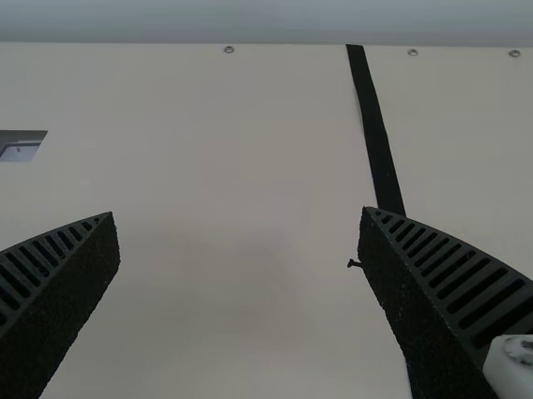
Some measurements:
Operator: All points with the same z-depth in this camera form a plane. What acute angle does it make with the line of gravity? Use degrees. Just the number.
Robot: 49
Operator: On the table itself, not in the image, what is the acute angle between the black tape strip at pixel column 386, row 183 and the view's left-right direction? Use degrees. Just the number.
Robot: 88
